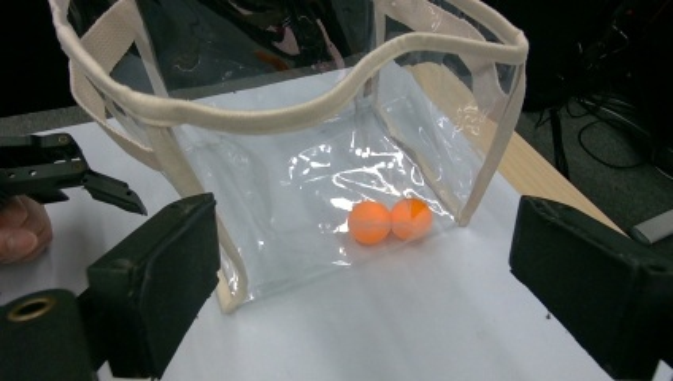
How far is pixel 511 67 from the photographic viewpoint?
195 millimetres

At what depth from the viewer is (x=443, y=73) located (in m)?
0.518

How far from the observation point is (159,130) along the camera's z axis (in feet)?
0.424

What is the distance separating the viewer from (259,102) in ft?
1.448

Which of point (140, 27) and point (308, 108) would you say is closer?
point (308, 108)

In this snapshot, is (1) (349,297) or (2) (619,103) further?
(2) (619,103)

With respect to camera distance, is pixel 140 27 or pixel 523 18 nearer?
pixel 140 27

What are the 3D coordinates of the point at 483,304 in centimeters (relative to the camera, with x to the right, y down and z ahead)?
(13.1, 10.2, 30.6)

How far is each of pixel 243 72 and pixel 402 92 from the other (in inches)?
8.50

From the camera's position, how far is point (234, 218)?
1.111ft

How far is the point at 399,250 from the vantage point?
332 millimetres

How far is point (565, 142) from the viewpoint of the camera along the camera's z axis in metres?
1.397

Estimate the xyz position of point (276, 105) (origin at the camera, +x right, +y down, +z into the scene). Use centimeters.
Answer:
(-7.5, -10.8, 44.0)

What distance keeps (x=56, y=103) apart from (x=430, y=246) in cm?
122.4

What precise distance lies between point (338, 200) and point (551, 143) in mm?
1364

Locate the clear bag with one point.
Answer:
(318,119)

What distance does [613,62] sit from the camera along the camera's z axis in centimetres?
154.2

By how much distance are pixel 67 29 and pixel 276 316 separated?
23.2cm
